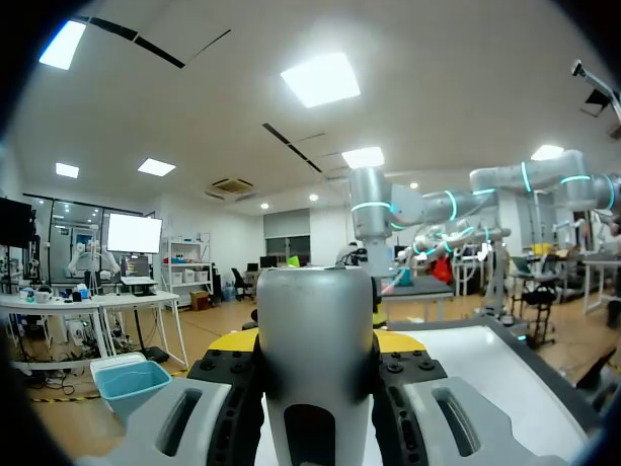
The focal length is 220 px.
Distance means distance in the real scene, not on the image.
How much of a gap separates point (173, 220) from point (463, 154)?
19.419 ft

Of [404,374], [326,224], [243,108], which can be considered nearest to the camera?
[404,374]

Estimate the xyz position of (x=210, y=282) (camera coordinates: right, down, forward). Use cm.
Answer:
(-232.9, 111.5, 449.1)

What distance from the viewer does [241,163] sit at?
3.281m

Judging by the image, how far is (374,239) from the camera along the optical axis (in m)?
0.491

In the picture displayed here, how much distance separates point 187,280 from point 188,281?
3.1 centimetres

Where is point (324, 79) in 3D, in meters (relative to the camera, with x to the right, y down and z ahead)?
(0.108, -1.389, 1.574)

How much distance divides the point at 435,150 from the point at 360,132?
133.1 centimetres

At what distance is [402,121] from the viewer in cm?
221.2

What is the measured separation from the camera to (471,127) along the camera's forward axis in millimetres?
2010

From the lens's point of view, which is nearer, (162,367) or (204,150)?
(162,367)

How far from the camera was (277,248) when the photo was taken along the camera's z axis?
611.7 cm

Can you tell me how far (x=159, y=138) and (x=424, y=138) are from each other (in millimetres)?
3640

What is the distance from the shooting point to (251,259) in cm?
609.2

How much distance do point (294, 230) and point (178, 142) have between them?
403.3 cm

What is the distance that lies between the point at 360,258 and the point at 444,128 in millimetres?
2783

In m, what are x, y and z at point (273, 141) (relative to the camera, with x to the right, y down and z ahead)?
(-0.521, -1.255, 2.721)

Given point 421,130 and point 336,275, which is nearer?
point 336,275

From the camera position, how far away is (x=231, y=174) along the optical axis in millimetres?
3645

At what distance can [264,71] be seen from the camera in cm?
148.6

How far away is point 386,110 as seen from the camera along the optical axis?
206.9cm

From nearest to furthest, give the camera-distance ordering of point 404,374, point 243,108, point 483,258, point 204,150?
point 404,374, point 243,108, point 204,150, point 483,258

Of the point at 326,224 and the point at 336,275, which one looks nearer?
the point at 336,275
